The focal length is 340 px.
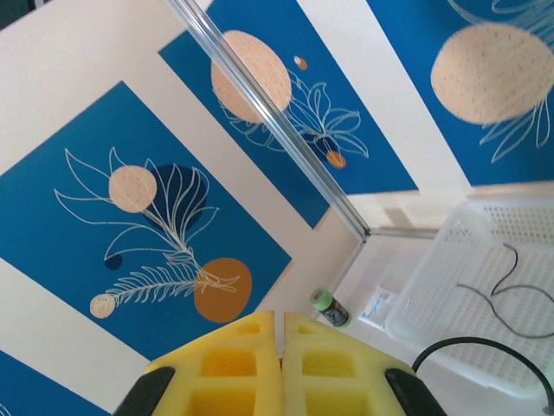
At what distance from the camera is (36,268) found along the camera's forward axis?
2.146 ft

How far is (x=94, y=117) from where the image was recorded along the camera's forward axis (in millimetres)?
710

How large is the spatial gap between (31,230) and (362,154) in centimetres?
73.2

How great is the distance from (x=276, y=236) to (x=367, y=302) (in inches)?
11.41

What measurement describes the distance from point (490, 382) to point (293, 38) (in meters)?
0.685

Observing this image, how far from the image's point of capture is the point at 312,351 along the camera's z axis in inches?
2.80

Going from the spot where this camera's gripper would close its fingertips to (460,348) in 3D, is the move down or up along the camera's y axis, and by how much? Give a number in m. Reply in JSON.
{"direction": "down", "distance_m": 0.220}

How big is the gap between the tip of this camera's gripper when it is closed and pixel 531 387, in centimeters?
49.6

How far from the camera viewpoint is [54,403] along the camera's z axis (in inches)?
26.22

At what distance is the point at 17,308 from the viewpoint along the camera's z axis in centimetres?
63.7

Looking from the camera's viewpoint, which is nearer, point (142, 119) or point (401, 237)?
point (142, 119)

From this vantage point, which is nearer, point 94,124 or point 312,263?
point 94,124

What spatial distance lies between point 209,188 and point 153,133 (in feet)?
0.587

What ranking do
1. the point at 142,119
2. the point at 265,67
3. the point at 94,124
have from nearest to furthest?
the point at 94,124 → the point at 142,119 → the point at 265,67

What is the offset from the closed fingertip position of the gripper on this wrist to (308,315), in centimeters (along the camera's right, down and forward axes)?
(9.2, 26.8, 86.4)

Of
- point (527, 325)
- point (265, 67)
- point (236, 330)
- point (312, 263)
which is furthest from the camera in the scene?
point (312, 263)

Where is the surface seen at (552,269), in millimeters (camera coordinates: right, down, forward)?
(494, 110, 600)

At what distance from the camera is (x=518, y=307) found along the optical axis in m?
0.593

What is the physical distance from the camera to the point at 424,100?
62.1 cm

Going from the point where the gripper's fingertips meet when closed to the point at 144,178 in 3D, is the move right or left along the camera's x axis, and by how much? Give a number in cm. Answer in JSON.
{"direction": "left", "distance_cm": 29.4}

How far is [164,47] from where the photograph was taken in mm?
786

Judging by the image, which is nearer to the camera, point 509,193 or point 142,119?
point 509,193

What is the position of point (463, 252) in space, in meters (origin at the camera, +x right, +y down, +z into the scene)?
(0.395, 0.094, 0.709)

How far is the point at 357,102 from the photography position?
72.3 cm

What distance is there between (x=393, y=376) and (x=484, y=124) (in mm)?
652

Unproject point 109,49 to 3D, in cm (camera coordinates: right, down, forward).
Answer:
(-35.7, -34.0, 72.6)

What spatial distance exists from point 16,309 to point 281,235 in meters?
0.605
